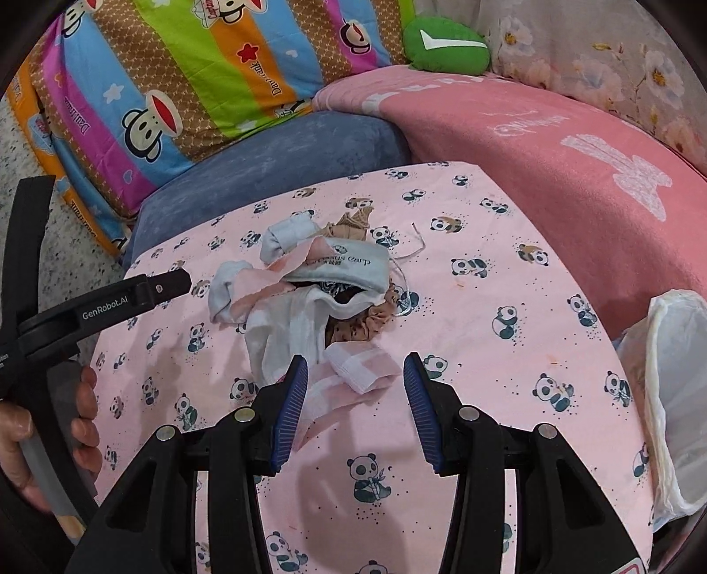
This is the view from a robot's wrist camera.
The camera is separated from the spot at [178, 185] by 61.0 cm.
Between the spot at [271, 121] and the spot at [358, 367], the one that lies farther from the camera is the spot at [271, 121].
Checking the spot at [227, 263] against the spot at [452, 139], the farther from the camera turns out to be the spot at [452, 139].
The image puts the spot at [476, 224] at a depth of 27.1 cm.
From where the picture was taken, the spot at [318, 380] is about 17.3 cm away.
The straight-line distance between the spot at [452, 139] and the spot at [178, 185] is 70.4 cm.
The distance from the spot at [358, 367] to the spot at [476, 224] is 20.8 cm.
